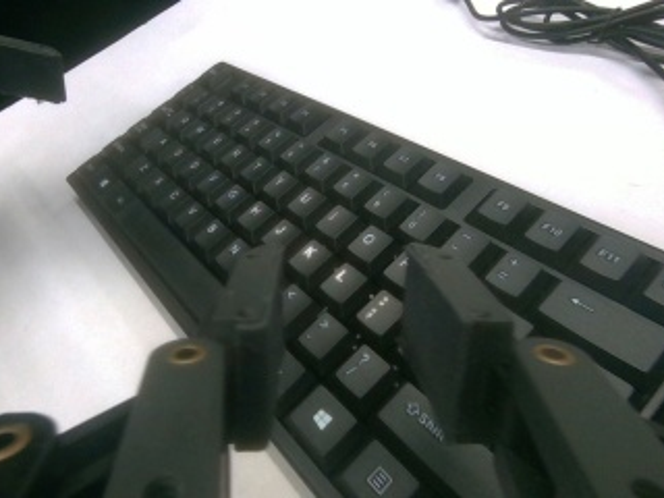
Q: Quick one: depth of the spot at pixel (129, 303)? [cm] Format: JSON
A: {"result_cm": 21.1}
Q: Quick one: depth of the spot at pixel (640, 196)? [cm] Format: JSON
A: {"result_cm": 18.5}
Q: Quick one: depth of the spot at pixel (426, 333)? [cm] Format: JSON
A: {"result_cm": 8.6}
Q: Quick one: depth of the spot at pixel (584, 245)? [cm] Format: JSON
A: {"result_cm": 15.2}
